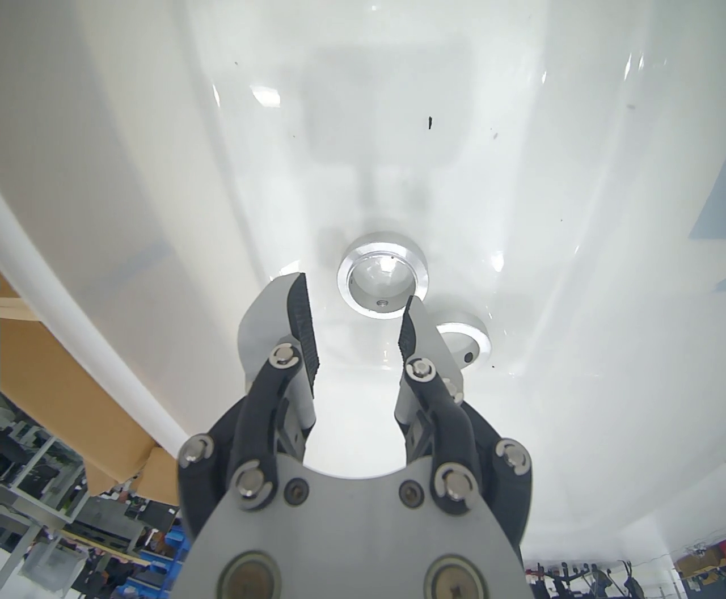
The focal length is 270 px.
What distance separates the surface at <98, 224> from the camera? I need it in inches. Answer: 4.8in
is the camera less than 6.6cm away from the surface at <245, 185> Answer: No
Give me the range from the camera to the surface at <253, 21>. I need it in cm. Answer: 9.8cm
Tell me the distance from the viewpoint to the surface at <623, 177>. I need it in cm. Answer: 11.2cm
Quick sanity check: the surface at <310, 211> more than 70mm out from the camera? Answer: Yes
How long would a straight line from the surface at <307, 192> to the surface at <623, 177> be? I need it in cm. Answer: 14.6cm
